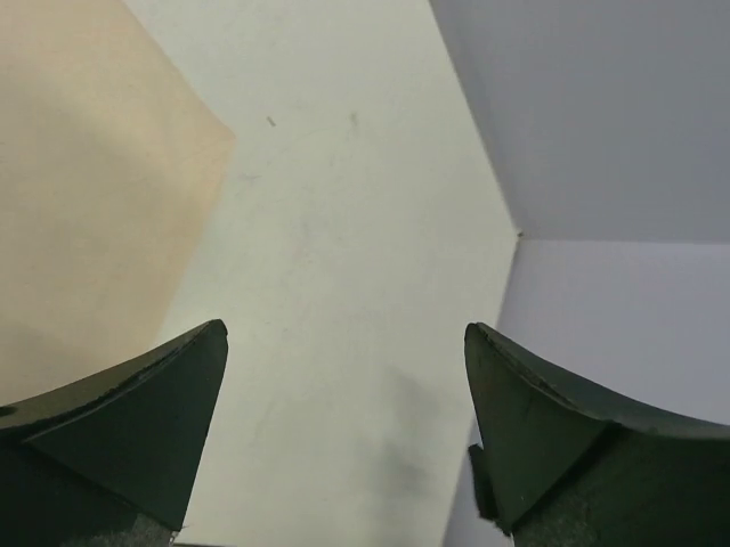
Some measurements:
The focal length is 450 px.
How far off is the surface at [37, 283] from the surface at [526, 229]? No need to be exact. 1.03 metres
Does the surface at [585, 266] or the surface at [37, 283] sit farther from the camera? the surface at [585, 266]
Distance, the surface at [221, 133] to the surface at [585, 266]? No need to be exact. 0.91 metres
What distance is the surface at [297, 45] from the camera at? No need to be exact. 0.41 metres
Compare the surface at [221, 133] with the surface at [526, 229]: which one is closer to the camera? the surface at [221, 133]
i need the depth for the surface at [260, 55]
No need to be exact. 0.37 metres
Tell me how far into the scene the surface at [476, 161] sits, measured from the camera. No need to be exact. 0.76 metres
